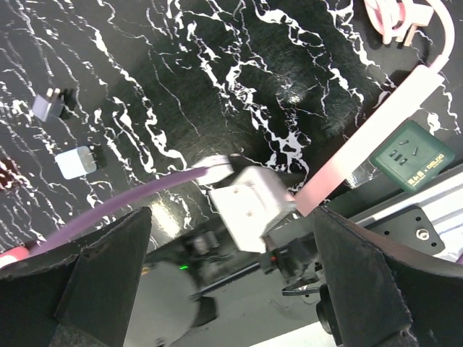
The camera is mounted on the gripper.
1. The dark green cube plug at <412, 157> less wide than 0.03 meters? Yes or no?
no
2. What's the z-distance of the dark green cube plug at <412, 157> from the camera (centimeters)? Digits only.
28.2
